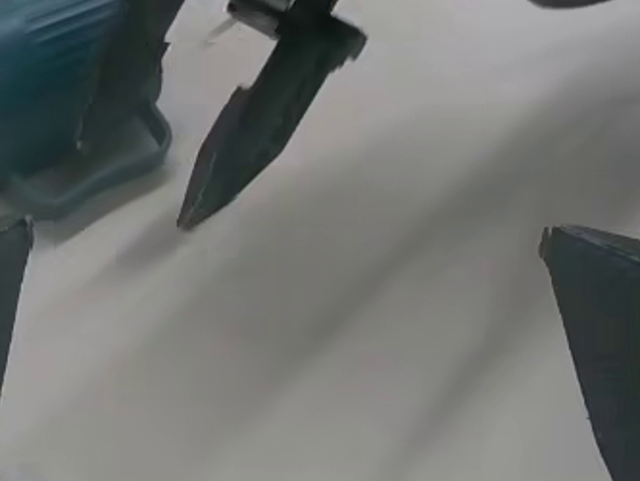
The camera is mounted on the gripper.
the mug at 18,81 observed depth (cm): 29
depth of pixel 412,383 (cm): 27
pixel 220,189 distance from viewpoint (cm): 26
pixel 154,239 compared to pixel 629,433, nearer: pixel 629,433
